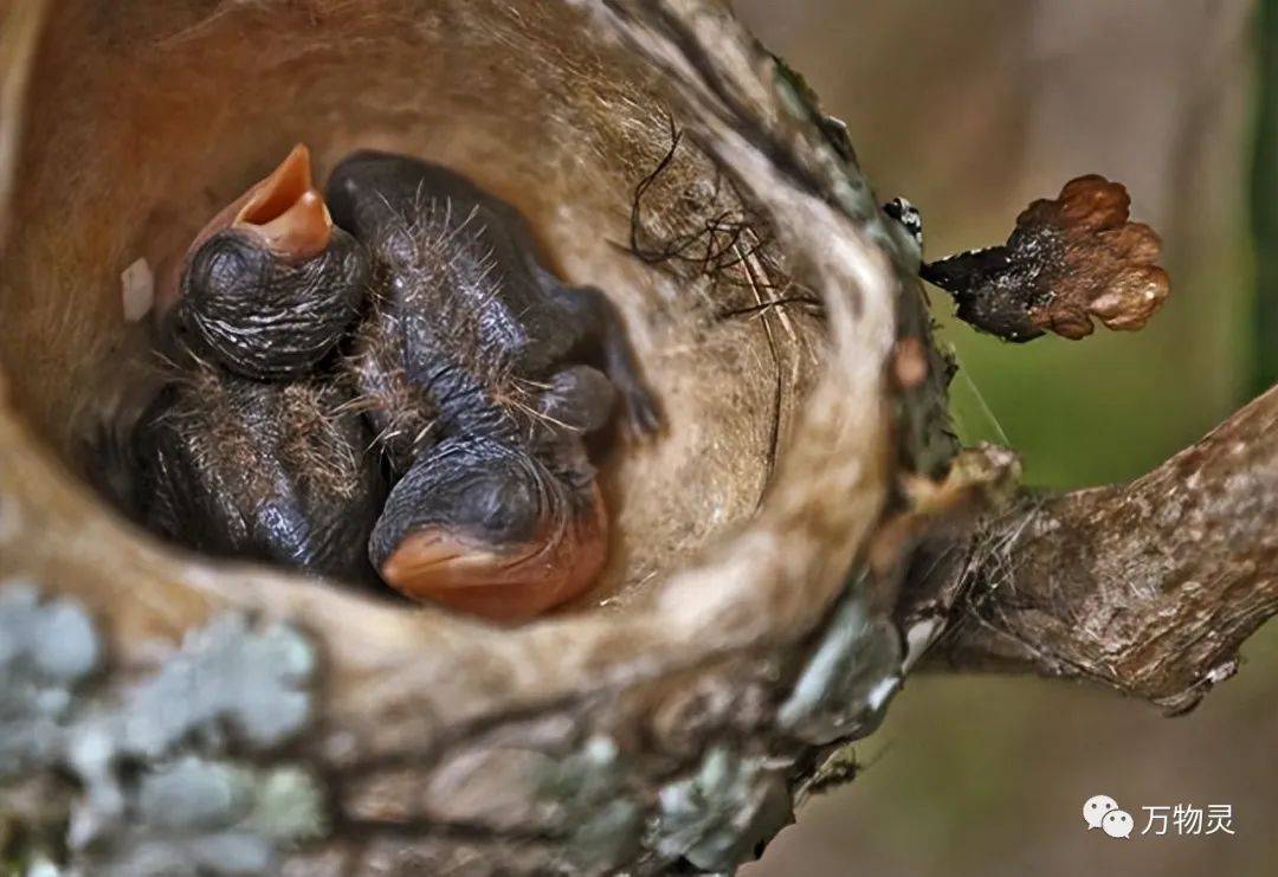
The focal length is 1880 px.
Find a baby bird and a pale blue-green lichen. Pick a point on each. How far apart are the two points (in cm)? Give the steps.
Baby bird: pixel (479, 393), depth ≈ 7.5 cm
Pale blue-green lichen: pixel (846, 675), depth ≈ 5.9 cm
Gap across the image ≈ 1.6 cm
Depth gap = 7.5 − 5.9 = 1.6 cm
Distance = √(gap across the image² + depth gap²) = √(1.6² + 1.6²) = 2.3 cm
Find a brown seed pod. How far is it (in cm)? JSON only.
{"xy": [1063, 269], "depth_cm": 6.8}
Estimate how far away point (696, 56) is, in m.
0.062
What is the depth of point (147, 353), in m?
0.073
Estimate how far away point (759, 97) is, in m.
0.062
